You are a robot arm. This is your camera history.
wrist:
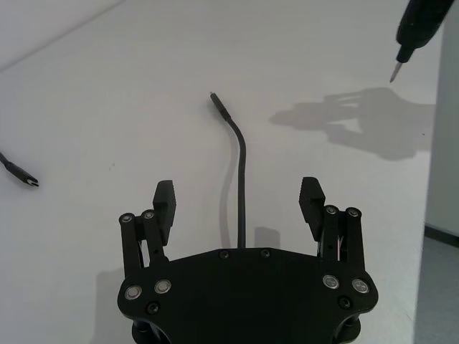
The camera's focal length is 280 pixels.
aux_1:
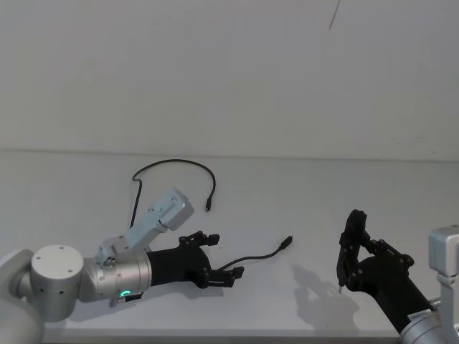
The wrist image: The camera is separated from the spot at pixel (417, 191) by 214 mm.
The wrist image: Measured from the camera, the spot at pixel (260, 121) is 276 mm away.
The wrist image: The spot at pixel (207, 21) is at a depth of 444 mm.
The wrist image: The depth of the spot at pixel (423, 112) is 268 mm.
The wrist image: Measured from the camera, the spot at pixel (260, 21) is 430 mm away.
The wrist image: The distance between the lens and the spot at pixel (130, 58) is 379 mm.
